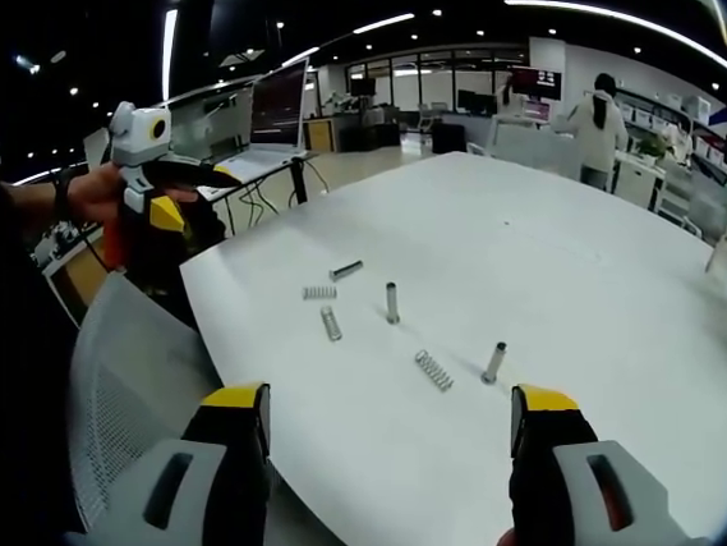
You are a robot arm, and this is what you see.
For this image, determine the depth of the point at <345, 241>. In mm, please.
528 millimetres
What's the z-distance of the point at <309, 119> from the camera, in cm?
486.5 centimetres
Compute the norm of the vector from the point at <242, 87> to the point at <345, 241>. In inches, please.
263.9 inches
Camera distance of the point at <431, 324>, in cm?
33.1 centimetres
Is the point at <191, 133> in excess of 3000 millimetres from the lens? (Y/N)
Y
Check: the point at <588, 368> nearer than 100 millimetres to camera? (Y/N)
N
